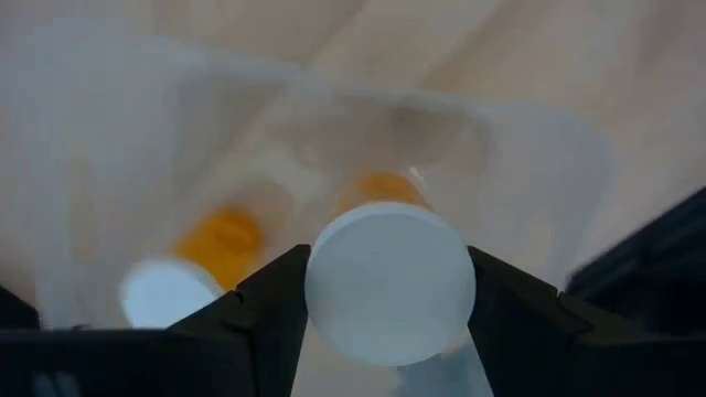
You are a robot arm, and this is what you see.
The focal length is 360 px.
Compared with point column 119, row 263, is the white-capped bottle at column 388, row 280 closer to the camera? Yes
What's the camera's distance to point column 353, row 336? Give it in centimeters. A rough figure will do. Around 9 cm
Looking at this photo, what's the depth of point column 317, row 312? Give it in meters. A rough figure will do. Around 0.09 m
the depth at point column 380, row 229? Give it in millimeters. Around 88 mm
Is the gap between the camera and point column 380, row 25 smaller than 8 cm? No
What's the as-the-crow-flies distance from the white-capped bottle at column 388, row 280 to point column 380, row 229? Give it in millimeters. Around 13 mm
